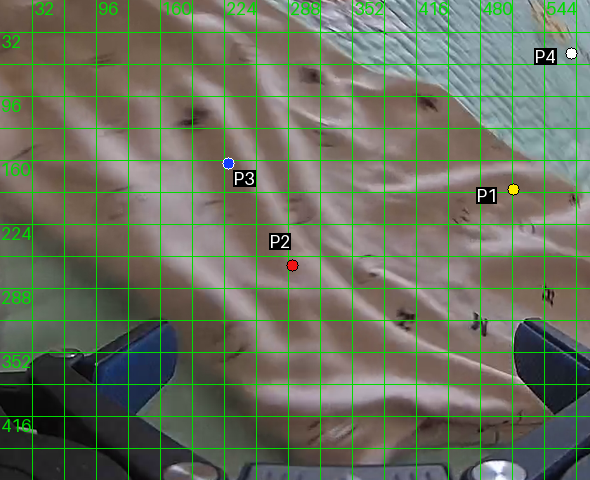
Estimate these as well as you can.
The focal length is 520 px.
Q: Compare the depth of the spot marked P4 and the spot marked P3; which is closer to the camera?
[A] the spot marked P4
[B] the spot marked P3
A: B
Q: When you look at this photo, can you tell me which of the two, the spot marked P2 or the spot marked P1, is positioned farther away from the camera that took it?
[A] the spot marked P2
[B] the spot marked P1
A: B
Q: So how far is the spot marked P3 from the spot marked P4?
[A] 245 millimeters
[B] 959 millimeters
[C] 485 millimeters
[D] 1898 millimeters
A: C
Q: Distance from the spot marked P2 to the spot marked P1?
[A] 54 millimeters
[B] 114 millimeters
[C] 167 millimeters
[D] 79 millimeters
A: C
